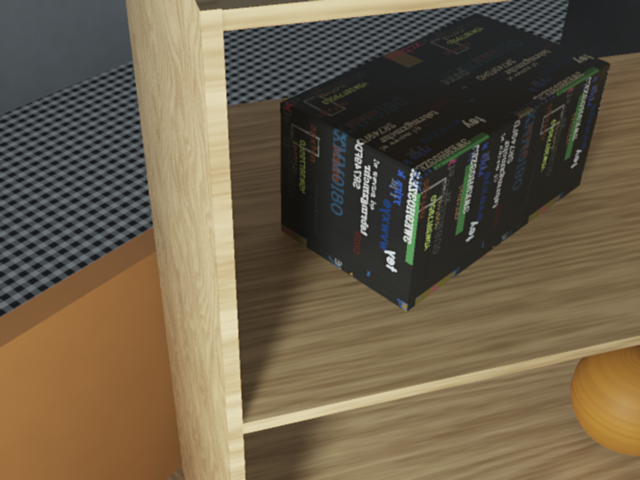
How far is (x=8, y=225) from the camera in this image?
6.629 ft

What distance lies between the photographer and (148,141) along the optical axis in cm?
42.9

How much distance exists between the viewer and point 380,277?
1.129 ft

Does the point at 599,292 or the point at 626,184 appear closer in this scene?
the point at 599,292

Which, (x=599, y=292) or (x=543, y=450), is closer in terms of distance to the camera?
(x=599, y=292)

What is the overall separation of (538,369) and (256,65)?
89.95 inches

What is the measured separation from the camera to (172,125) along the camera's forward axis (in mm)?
304

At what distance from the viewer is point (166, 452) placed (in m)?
0.626

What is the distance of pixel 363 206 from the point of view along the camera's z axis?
332 mm

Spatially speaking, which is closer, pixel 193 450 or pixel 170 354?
pixel 193 450

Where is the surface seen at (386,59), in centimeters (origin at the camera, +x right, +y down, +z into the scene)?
(2.9, -7.8, 37.2)

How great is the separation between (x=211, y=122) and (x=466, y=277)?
172 mm

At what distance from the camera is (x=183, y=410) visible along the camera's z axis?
0.518 metres

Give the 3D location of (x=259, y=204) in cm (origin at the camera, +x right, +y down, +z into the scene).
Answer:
(-2.8, -1.6, 39.8)

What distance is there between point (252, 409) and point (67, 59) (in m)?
2.398

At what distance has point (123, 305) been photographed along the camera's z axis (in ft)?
1.703

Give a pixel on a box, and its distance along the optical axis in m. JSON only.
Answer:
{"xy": [436, 152], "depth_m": 0.314}

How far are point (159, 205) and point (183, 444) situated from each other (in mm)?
218
